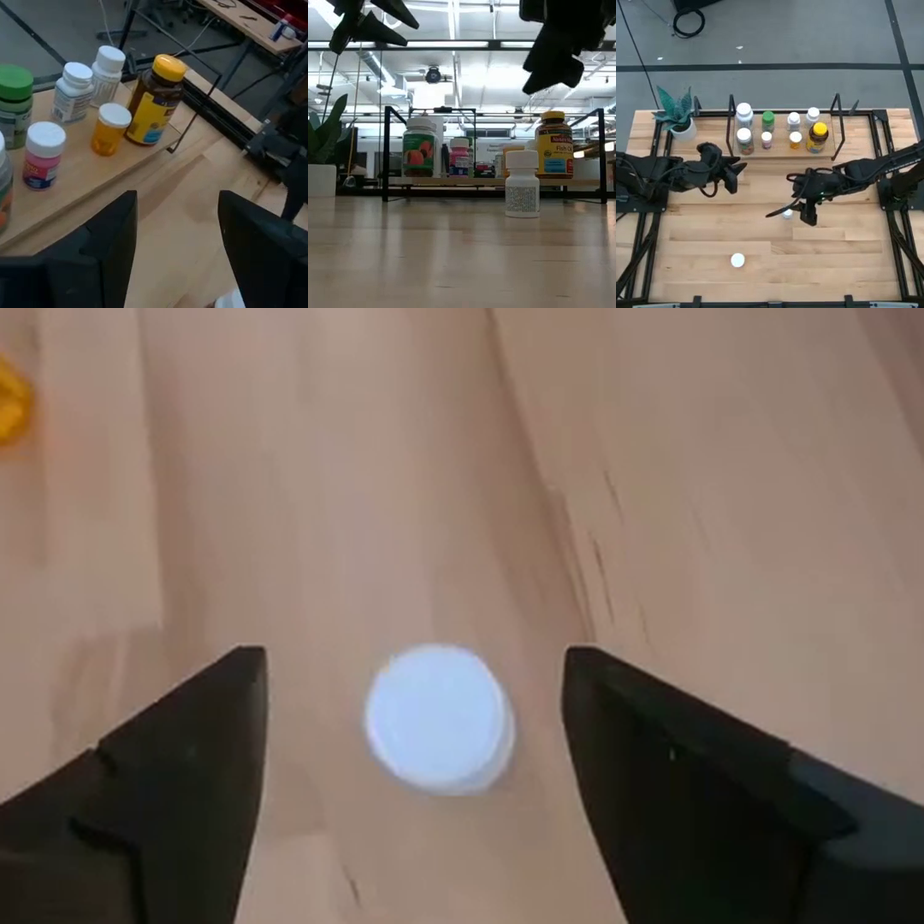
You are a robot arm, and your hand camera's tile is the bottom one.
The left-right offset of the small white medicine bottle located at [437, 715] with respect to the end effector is 0.9 cm to the right.
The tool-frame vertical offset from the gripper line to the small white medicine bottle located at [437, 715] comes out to 4.6 cm down.
